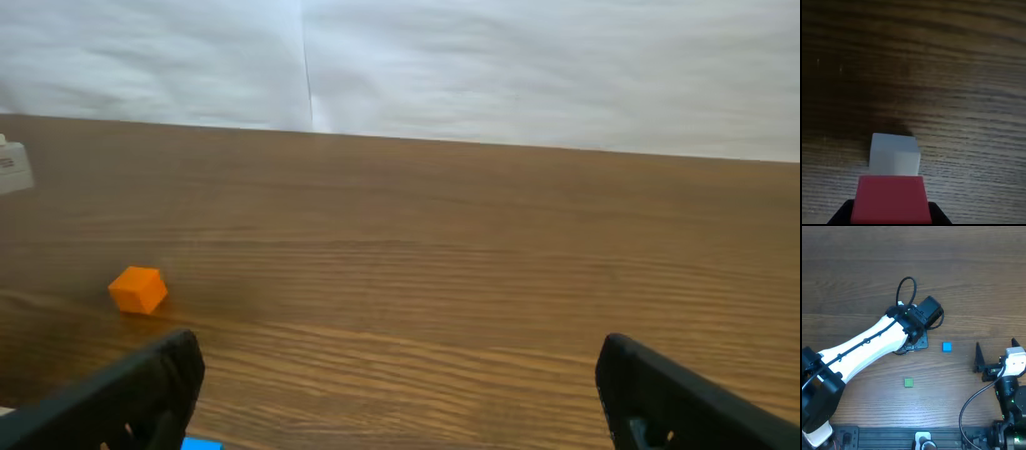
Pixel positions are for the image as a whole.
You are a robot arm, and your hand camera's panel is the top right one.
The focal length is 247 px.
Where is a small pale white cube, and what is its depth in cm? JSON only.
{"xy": [896, 153], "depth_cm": 12.3}
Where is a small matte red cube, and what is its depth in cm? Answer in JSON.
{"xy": [892, 197], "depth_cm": 8.9}
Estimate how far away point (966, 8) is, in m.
0.131
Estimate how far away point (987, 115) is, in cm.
14.7
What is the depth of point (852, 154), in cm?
15.3
